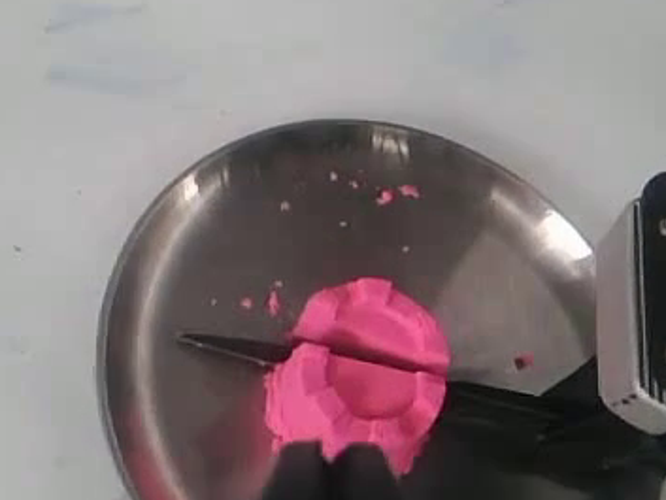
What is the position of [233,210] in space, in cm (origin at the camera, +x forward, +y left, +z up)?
(43.0, 4.6, 1.8)

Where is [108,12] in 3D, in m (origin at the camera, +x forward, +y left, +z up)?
(0.477, 0.115, 0.121)

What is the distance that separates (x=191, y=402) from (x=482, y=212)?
7.23 inches

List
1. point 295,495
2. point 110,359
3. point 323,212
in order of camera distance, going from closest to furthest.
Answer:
point 295,495, point 110,359, point 323,212

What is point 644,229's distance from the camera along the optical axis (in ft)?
1.042

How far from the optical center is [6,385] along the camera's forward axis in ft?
1.198

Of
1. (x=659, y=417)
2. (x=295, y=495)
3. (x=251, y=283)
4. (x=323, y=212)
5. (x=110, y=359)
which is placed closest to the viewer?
(x=295, y=495)

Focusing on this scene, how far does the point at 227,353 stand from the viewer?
0.397 metres

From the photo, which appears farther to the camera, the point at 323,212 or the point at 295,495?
the point at 323,212

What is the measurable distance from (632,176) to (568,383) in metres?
0.173

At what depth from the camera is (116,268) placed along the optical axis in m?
0.388

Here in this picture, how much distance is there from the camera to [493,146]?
50.8 centimetres

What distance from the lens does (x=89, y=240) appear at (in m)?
0.407

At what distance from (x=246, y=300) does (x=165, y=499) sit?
0.315 feet

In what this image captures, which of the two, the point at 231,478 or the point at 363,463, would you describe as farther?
the point at 231,478

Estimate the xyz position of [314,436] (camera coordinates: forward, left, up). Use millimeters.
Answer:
(362, 7, -73)

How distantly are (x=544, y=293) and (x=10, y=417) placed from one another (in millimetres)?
257

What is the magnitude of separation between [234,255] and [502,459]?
0.493 ft

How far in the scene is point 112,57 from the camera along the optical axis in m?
0.463

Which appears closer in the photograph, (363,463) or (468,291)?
(363,463)

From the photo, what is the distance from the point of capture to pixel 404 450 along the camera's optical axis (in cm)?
36.4

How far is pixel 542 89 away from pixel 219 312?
9.83 inches

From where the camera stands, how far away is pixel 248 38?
0.497 m
